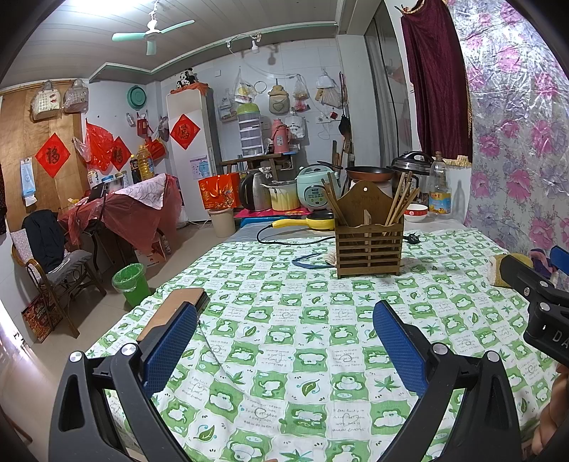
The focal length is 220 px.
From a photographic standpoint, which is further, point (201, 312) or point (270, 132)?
point (270, 132)

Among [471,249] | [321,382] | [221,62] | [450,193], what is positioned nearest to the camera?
[321,382]

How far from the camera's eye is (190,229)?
252.6cm

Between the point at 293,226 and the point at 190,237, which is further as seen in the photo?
the point at 190,237

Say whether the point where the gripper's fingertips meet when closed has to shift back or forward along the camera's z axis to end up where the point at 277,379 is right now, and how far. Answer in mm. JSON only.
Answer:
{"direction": "forward", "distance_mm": 99}

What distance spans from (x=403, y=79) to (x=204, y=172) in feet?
8.516

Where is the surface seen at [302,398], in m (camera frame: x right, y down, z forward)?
(0.019, 0.174, 0.198)

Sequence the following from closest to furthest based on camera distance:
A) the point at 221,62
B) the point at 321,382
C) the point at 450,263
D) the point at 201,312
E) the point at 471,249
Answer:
1. the point at 321,382
2. the point at 201,312
3. the point at 450,263
4. the point at 471,249
5. the point at 221,62

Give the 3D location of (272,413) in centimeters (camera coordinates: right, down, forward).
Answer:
(-1.4, 18.2, 18.0)

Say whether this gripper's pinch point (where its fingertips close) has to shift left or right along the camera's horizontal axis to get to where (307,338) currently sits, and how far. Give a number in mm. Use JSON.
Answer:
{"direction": "right", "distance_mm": 32}

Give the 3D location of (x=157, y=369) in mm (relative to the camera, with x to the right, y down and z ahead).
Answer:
(-47, 47, 60)

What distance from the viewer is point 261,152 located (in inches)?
85.60

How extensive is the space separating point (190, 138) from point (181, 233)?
3.776ft

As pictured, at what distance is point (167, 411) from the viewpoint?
0.556 ft

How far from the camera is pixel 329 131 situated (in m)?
2.267

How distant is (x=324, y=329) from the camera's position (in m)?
0.312

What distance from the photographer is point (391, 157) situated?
2.120 meters

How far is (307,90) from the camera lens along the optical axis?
2058mm

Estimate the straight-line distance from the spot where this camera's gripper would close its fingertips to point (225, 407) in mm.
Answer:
171

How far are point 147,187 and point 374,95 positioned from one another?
239.1 centimetres

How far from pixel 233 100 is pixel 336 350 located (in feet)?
9.119

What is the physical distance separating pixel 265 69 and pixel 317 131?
1034 mm

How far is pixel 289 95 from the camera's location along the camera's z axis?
83.73 inches

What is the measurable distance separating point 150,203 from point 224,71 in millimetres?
1942

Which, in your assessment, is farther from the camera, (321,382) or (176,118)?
(176,118)

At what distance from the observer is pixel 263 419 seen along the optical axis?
0.564ft

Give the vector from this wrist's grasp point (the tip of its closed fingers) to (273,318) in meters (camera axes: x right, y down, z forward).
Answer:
(-0.020, 0.093, 0.218)
